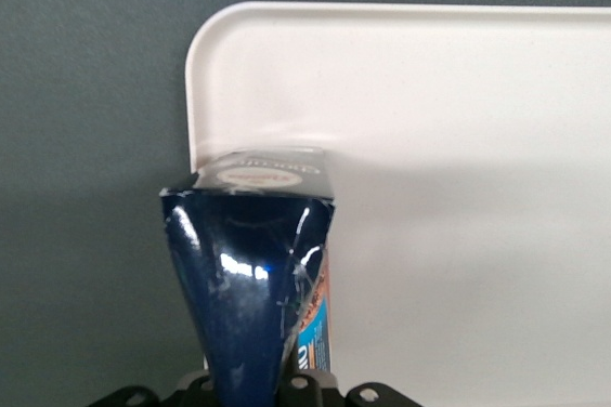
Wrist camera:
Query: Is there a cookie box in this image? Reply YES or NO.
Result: YES
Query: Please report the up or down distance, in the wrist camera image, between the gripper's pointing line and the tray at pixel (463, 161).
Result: Up: 0.066 metres
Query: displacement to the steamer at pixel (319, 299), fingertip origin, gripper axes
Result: I don't see the steamer anywhere in the frame.
